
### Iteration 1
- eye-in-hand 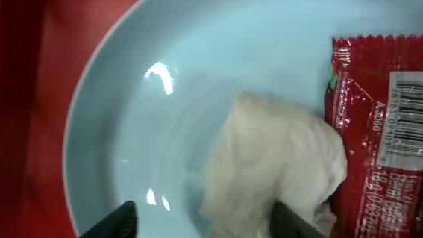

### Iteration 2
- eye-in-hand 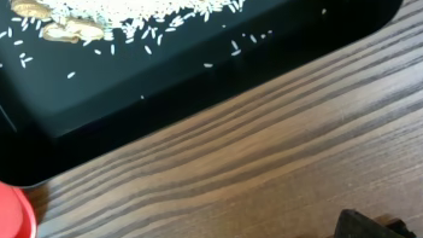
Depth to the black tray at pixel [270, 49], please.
About 0.26 m.
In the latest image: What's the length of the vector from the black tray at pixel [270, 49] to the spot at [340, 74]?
About 0.05 m.
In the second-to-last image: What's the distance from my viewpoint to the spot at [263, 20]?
About 0.10 m.
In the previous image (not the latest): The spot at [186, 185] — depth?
About 0.12 m.
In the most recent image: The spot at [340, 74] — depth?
About 0.28 m.
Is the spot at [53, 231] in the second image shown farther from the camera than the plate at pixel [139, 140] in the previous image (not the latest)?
Yep.
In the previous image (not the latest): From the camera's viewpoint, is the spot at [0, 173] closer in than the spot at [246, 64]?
Nope.
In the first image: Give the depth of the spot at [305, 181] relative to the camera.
About 0.09 m.
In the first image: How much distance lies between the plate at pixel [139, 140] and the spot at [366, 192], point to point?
About 0.10 m.
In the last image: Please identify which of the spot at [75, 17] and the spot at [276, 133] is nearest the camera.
The spot at [75, 17].
